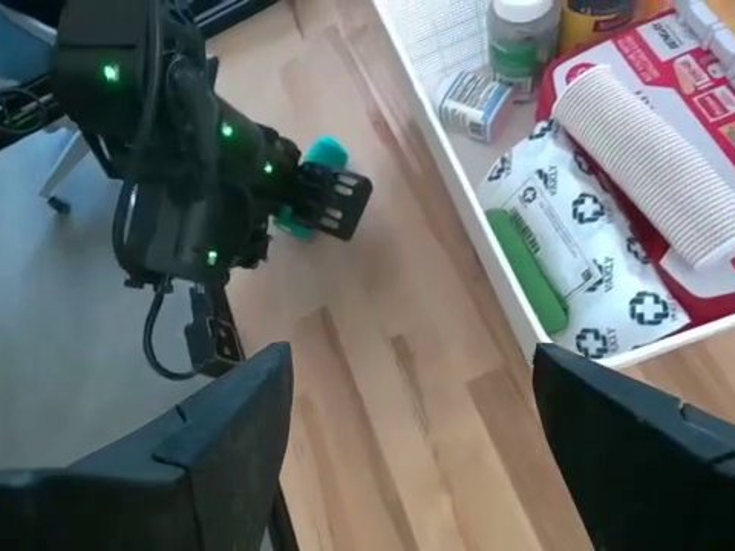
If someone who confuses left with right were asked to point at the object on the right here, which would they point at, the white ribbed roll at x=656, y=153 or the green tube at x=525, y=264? the green tube
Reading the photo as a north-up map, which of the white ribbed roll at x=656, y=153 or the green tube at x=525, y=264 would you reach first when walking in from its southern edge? the green tube
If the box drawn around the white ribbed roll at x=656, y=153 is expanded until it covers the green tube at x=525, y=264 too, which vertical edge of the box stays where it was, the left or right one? right
